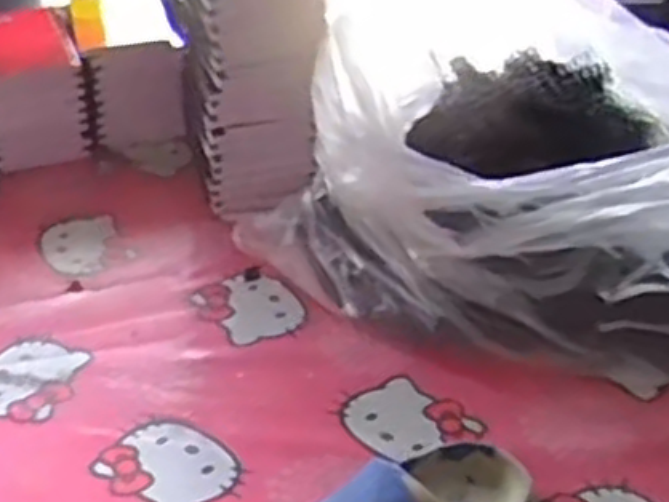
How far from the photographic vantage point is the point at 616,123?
2.849 feet

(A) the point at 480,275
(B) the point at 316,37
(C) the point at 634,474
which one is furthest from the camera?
(B) the point at 316,37

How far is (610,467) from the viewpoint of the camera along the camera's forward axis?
664 mm

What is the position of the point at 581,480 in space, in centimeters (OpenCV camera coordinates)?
(14.9, 14.0, 65.0)

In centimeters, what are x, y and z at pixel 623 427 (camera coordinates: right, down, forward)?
(18.5, 11.5, 69.4)

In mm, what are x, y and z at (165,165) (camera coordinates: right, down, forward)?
(-150, -76, 927)

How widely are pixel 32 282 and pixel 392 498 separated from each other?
0.370 meters

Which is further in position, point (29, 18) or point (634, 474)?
point (29, 18)

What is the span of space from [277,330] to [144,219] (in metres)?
0.175

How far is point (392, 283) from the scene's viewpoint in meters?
0.746

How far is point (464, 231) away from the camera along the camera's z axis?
0.726 m

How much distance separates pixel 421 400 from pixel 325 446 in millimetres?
78

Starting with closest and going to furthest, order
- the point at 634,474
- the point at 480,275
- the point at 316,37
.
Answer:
the point at 634,474
the point at 480,275
the point at 316,37

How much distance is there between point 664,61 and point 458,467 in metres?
0.409

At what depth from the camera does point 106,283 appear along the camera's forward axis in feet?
2.608

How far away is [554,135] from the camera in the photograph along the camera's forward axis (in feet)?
2.679

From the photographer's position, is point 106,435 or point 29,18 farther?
point 29,18

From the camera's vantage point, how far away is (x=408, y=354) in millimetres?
721

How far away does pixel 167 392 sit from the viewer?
0.692m

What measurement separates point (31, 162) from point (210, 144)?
0.186 metres

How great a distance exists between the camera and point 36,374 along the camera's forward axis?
2.307 ft

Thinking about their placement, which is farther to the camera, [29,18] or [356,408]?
[29,18]

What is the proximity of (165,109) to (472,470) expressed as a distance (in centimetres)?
47.6
